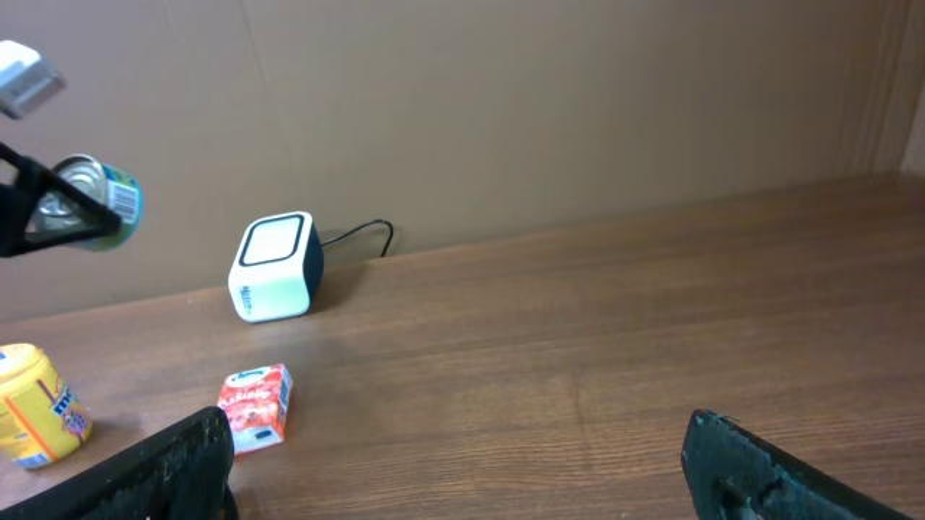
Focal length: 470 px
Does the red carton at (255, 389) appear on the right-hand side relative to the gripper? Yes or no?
no
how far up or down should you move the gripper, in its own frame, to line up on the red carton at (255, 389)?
down 0.182 m
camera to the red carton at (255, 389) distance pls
0.377 m
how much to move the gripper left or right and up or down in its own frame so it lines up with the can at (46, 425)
left 0.335 m, then down 0.208 m
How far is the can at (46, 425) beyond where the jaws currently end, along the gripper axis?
0.212 m
